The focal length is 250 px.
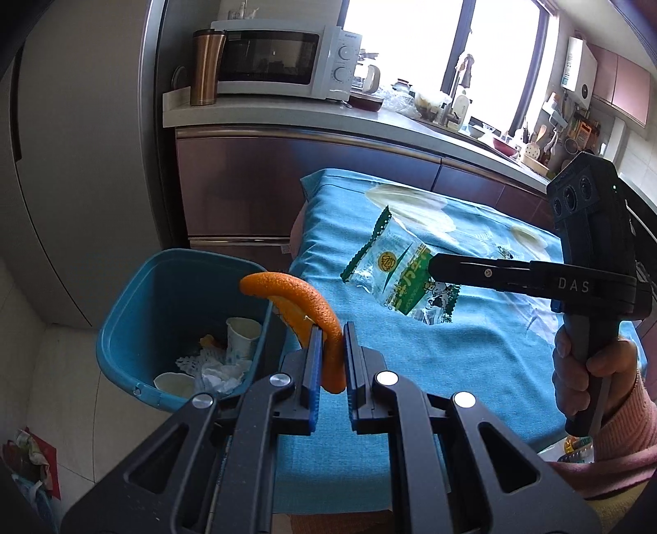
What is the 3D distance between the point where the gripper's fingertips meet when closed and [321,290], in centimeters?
9.7

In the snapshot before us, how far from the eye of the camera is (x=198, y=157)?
1.663 ft

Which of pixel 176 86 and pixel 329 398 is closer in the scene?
pixel 329 398

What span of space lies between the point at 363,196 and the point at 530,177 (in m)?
0.869

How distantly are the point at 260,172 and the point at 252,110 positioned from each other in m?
0.161

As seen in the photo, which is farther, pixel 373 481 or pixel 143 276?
pixel 143 276

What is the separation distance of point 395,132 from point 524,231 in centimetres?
39.3

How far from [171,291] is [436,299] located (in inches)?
13.32

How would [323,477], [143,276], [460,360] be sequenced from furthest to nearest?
[143,276], [460,360], [323,477]

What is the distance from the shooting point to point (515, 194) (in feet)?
2.568

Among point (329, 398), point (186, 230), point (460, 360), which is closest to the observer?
point (329, 398)

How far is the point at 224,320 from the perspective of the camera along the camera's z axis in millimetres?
368

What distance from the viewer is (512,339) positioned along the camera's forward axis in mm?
222

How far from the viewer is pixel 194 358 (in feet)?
1.074

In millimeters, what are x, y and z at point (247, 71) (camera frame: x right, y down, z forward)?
(-238, -555, 536)

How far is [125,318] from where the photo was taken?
0.734ft

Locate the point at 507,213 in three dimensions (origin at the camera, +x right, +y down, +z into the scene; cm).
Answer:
(73.2, -21.6, 84.8)

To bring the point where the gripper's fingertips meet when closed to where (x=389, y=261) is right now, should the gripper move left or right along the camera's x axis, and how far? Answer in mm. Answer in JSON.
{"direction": "right", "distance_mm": 37}

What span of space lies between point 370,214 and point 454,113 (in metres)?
1.085

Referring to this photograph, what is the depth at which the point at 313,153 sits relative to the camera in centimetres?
57.1

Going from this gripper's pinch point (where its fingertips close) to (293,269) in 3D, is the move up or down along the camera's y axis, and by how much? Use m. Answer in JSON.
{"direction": "up", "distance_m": 0.031}

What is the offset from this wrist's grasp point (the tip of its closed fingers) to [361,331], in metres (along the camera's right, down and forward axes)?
(0.026, 0.019, 0.071)

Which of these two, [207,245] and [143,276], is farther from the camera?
[207,245]

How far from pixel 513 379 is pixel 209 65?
0.766 meters

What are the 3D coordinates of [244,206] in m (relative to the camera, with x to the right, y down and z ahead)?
(-0.231, -0.157, 0.635)

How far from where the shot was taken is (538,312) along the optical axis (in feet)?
0.872

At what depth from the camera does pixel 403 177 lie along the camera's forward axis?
26.11 inches
